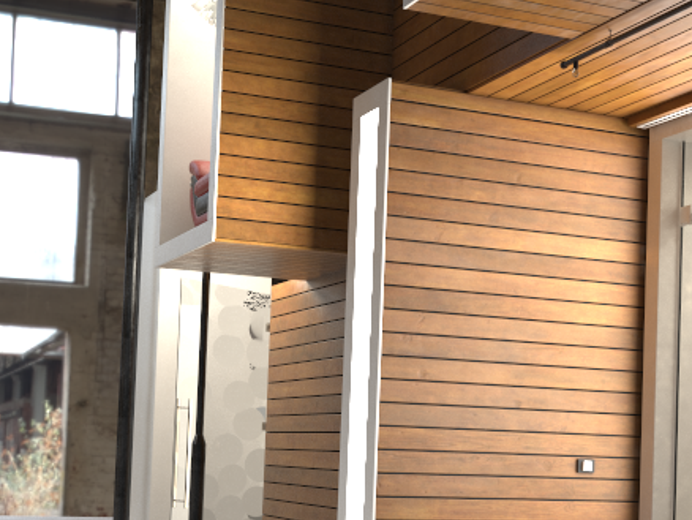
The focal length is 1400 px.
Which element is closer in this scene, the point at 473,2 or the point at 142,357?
the point at 473,2

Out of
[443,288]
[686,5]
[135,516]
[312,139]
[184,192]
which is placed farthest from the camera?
[135,516]

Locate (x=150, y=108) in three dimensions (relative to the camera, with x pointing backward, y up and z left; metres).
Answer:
(-13.37, 1.39, 1.80)

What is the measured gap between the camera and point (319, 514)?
1006cm

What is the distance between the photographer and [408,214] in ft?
26.6

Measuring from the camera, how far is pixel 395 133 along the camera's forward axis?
26.7 feet

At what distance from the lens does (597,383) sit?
27.7ft

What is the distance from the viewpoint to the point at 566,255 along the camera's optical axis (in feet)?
27.7

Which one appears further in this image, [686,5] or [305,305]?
[305,305]

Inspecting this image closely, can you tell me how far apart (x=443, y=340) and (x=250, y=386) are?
4.56m

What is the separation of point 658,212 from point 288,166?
238 centimetres

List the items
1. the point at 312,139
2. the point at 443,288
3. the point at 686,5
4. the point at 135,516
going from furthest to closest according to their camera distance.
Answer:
the point at 135,516
the point at 312,139
the point at 443,288
the point at 686,5

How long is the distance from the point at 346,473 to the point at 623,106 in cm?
276

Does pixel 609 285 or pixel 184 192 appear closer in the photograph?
pixel 609 285

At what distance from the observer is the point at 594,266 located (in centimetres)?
851

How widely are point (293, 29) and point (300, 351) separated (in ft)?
8.68

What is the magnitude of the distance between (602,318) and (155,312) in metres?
5.16

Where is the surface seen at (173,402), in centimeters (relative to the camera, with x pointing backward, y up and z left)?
(-1235, -125, 151)

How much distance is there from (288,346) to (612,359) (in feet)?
11.0

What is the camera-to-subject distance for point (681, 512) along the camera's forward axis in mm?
8342

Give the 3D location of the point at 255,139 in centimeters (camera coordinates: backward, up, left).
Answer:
(-909, 76, 57)

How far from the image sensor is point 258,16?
919cm

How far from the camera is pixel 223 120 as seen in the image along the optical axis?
29.6 ft
